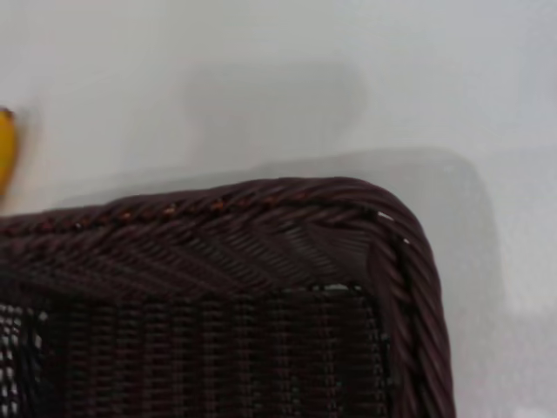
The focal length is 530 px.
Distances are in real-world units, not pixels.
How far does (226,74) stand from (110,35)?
110mm

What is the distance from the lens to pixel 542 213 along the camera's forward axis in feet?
0.900

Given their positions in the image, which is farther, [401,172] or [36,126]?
[36,126]

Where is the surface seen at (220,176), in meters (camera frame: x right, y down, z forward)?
(-0.042, -0.022, 0.346)

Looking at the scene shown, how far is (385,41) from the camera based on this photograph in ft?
1.057

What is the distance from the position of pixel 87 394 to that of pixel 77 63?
0.804 feet

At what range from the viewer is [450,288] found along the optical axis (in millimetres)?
282

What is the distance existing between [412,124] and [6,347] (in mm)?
278

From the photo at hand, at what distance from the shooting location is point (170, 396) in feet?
0.997

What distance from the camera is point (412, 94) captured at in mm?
309

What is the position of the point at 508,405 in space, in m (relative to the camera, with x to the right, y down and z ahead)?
(0.110, 0.096, 0.262)

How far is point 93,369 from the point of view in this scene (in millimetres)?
323

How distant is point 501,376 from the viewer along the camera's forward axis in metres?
0.266

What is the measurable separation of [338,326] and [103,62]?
26.7cm

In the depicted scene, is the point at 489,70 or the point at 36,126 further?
the point at 36,126

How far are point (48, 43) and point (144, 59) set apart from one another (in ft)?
0.323

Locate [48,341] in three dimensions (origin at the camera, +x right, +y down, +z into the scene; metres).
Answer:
(-0.149, 0.083, 0.336)

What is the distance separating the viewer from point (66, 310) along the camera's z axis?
0.335 meters

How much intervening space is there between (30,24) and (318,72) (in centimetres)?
26.0

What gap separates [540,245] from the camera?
10.71 inches
